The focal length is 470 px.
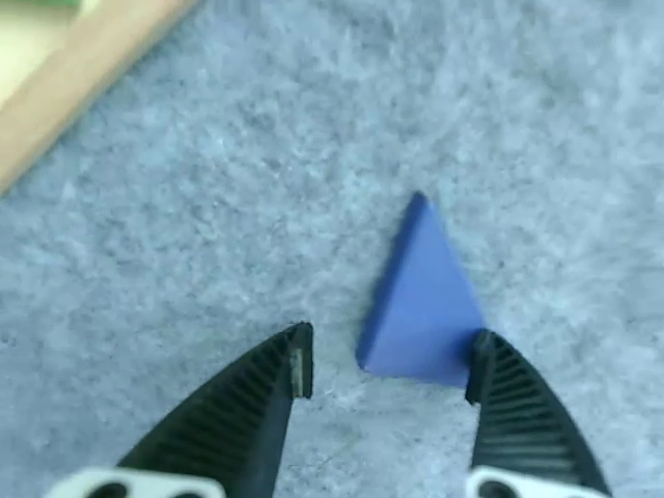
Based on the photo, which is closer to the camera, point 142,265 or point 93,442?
point 142,265

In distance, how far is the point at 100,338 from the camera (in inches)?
4.99

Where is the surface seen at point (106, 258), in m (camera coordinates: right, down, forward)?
(-0.060, 0.002, 0.119)

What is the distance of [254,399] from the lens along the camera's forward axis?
0.312 ft

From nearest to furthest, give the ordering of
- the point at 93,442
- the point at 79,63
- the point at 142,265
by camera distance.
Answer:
the point at 79,63
the point at 142,265
the point at 93,442

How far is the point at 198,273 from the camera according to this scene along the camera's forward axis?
0.120 meters

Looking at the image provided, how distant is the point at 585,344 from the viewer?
0.129 metres

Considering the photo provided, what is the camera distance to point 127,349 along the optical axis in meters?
0.128

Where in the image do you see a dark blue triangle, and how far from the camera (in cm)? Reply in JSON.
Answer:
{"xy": [424, 301], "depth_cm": 11.7}

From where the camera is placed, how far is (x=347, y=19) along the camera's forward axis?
99mm

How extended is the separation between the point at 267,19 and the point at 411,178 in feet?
0.154

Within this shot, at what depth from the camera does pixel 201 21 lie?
0.099m

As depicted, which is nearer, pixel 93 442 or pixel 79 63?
pixel 79 63

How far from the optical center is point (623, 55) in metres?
0.103

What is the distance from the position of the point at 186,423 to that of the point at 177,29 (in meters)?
0.080

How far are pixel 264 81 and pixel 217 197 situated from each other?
29 mm

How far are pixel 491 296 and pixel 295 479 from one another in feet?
0.272

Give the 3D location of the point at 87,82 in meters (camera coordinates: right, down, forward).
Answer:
(-0.055, -0.035, 0.100)
